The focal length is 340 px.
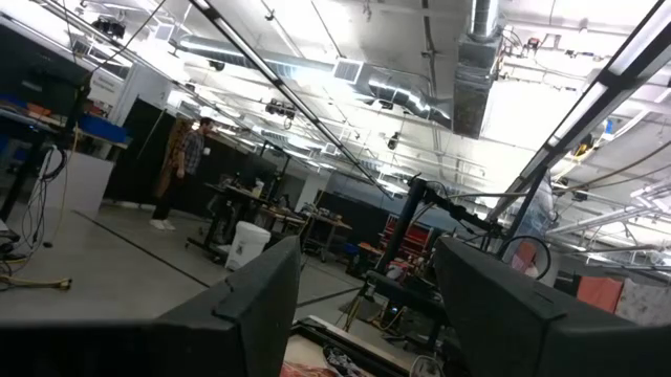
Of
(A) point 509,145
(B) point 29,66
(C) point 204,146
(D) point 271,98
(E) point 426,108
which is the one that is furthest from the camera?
(D) point 271,98

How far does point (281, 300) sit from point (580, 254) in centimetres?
592.5

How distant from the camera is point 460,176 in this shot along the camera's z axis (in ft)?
18.31

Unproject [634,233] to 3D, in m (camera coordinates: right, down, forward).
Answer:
(4.056, 0.566, 4.598)

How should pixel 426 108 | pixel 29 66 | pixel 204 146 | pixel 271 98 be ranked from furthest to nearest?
pixel 271 98 → pixel 204 146 → pixel 426 108 → pixel 29 66

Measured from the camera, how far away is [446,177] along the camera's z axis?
223.82 inches

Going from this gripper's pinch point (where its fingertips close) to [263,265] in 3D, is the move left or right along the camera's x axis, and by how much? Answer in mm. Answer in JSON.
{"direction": "left", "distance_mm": 28}

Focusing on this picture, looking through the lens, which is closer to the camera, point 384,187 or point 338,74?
point 338,74

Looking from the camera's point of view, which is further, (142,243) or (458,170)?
(458,170)

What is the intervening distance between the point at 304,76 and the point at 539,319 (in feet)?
14.19

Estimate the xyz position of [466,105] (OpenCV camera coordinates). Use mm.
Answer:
(1219, -827, 3236)

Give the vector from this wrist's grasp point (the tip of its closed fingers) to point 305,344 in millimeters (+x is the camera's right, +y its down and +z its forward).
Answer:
(-83, 319, 641)

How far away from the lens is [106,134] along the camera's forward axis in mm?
4109

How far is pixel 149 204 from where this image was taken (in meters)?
4.83

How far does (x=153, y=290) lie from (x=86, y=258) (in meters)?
0.70

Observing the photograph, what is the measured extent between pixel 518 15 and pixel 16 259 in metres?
4.13

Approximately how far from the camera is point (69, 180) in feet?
12.90

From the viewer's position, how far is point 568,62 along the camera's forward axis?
278.3cm

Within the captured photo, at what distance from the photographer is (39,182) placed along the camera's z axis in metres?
2.82

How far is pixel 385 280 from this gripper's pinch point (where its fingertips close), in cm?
120.5

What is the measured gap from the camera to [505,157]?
4899mm

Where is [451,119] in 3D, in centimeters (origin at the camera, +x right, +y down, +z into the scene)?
(125.1, -79.7, 375.9)

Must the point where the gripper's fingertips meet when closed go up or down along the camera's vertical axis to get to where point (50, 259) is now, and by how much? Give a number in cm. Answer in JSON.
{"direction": "down", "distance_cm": 51.3}

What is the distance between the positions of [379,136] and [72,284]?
4.27m

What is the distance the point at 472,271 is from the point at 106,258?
3.74m

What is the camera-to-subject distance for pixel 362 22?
10.608 ft
